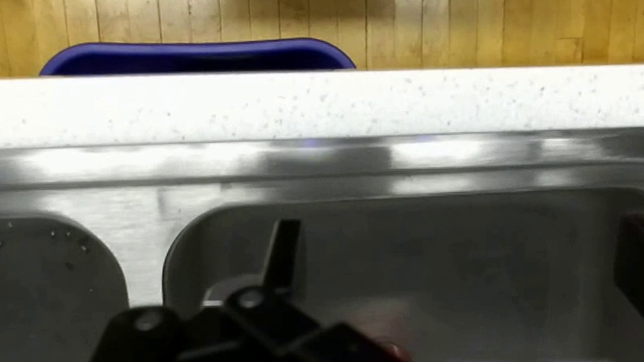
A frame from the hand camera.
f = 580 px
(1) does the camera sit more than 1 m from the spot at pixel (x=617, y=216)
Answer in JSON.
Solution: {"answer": false}
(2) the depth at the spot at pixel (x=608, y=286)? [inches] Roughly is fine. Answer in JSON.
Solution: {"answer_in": 19}
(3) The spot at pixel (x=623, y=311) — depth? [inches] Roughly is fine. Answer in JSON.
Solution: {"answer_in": 18}
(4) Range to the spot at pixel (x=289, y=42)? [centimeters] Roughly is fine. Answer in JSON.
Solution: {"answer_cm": 68}
